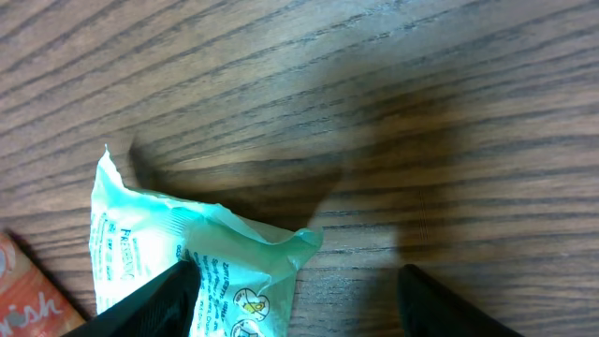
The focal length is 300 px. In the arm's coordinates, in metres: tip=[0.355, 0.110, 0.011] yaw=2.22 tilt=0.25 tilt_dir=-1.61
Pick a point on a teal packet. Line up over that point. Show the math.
Teal packet: at (154, 229)
Going straight down, the gripper lands at: (296, 278)
Error right in the image: about -0.046 m
Error up in the image: about 0.014 m
Image right, in the arm's axes = (cos(yaw), sin(yaw)) = (cos(2.22), sin(2.22)) = (-0.605, 0.797)
Image up, in the arm's axes = (-sin(yaw), cos(yaw)) = (-0.797, -0.605)
Move = error right * image right + error up * image up = -0.046 * (-0.605, 0.797) + 0.014 * (-0.797, -0.605) = (0.017, -0.045) m
Goal = tip + move = (0.355, 0.110) + (0.017, -0.045) = (0.372, 0.065) m
Length of the move = sqrt(0.017^2 + (-0.045)^2) = 0.048 m
Lined up to begin with (within 0.02 m)? 0.048 >= 0.02, so no
